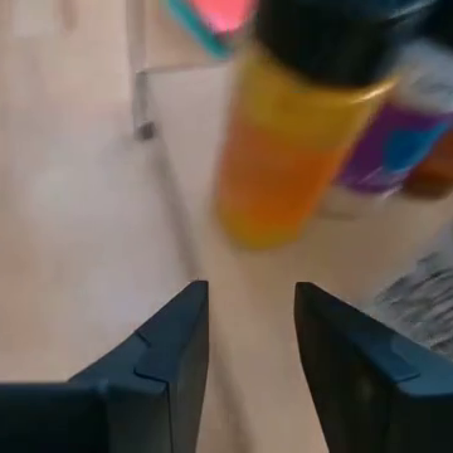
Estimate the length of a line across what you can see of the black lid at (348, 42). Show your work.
Real size ~ 3.4 cm
Opposite edges: (262, 42), (403, 42)
Size in pixels = 403 - 262 = 141 px
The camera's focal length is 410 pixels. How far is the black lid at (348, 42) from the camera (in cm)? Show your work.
Depth = focal length * real size / size in pixels = 410 * 3.4 / 141 = 9.9 cm
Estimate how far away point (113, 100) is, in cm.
27.7
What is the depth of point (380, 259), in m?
0.186
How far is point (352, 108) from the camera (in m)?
0.112
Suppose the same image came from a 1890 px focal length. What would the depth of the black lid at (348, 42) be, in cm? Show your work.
Depth = focal length * real size / size in pixels = 1890 * 3.4 / 141 = 45.6 cm
